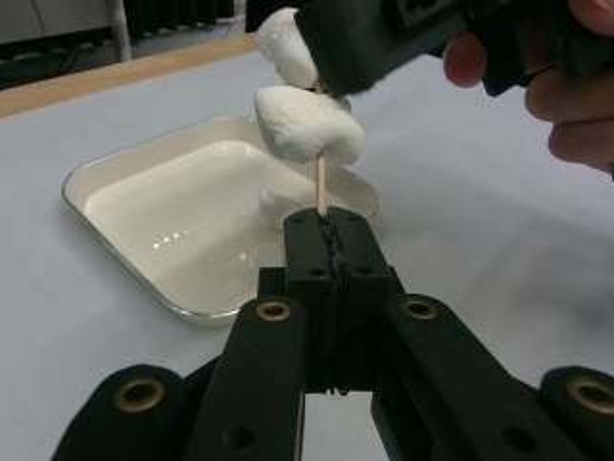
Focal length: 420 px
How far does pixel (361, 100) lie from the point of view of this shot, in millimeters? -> 408 millimeters
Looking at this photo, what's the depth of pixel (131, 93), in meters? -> 0.368 meters
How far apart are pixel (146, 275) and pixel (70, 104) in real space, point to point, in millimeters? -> 217 millimeters
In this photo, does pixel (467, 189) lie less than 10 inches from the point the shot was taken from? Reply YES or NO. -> NO
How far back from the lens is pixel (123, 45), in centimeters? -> 157.0 centimeters
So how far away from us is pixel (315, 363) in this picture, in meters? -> 0.082 meters
